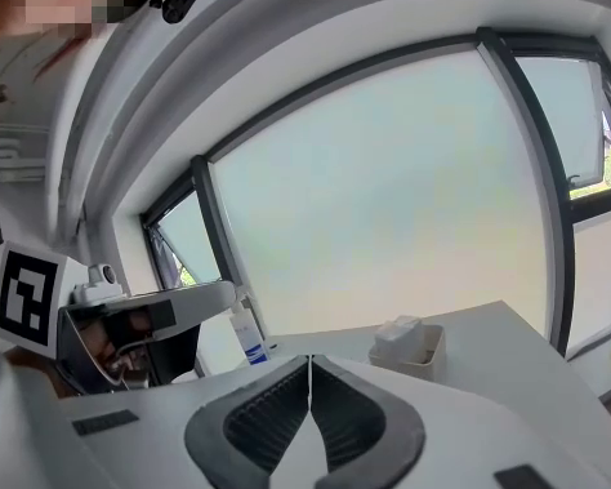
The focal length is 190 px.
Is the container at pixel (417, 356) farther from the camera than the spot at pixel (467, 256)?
No.
